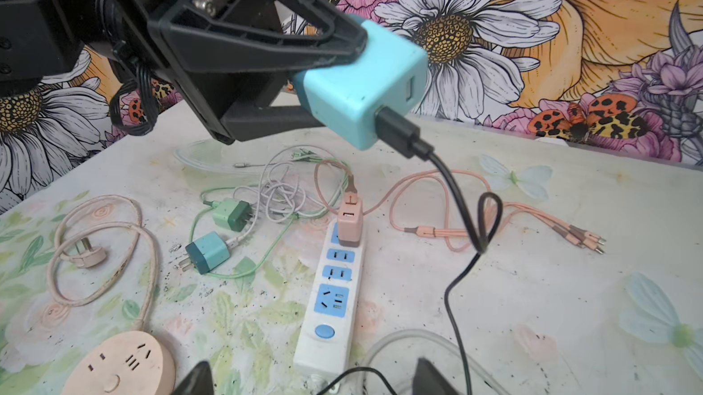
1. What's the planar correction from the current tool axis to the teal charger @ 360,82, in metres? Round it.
The in-plane displacement from the gripper axis to the teal charger @ 360,82 amounts to 0.02 metres to the right and 0.07 metres up.
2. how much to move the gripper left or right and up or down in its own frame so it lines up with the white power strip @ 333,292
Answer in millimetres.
You'd move 27 millimetres to the right and 148 millimetres down.
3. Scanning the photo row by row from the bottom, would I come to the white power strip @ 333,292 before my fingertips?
Nope.
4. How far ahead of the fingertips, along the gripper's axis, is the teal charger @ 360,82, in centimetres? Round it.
Something like 6 centimetres.
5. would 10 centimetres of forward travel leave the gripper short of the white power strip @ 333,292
yep
